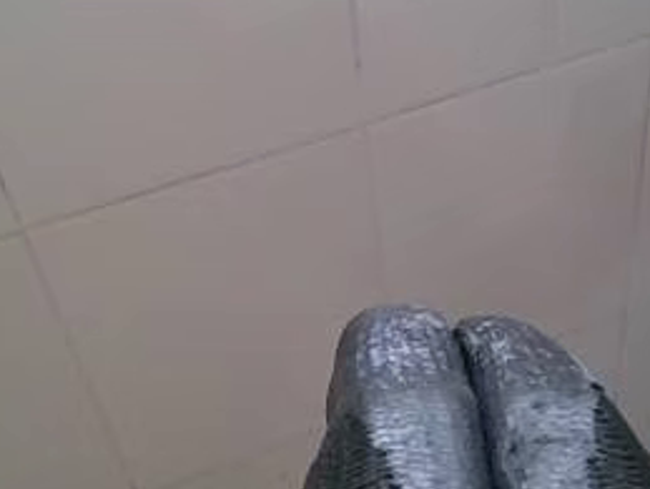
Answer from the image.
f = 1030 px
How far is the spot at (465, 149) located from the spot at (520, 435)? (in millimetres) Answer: 552 millimetres
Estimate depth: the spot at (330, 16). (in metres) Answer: 0.520 metres
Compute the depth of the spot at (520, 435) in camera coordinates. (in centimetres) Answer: 6.8 centimetres
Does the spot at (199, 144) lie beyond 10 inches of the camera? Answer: yes
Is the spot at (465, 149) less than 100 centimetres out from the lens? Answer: yes
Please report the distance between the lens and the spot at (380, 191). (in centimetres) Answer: 60.5 centimetres
